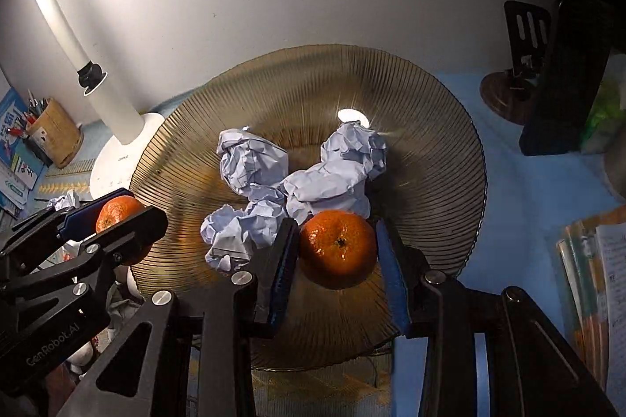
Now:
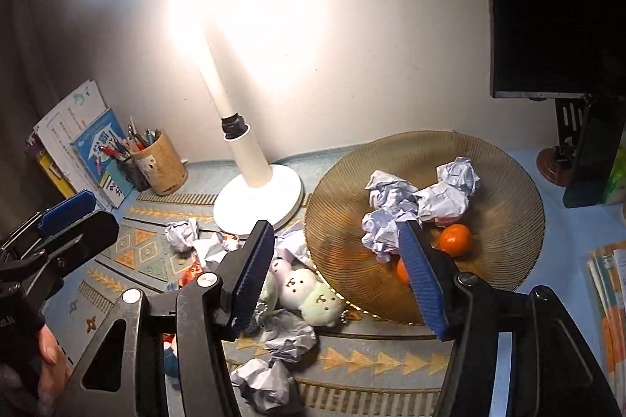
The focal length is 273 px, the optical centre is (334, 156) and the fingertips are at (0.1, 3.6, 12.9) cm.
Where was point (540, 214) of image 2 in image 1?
[478, 171]
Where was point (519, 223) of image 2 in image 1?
[452, 188]
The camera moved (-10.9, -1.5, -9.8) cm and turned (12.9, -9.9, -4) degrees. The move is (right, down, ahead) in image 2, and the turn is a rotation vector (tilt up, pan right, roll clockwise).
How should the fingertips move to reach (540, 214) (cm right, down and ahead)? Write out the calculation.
In image 1: (478, 171)
Lens distortion: too large to triangulate
Depth ≈ 22.6 cm
Right of the camera ≈ 22.0 cm
Down from the camera ≈ 6.2 cm
Offset = (right, down, depth) − fingertips = (22.0, 6.2, 22.6) − (0.1, 3.6, 12.9) = (21.9, 2.6, 9.7) cm
Between the fingers? no
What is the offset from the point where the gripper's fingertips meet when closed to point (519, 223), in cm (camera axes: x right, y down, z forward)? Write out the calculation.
In image 1: (452, 188)
Lens distortion: too large to triangulate
Depth ≈ 25.8 cm
Right of the camera ≈ 21.6 cm
Down from the camera ≈ 7.9 cm
Offset = (right, down, depth) − fingertips = (21.6, 7.9, 25.8) − (0.1, 3.6, 12.9) = (21.5, 4.3, 12.9) cm
Between the fingers? no
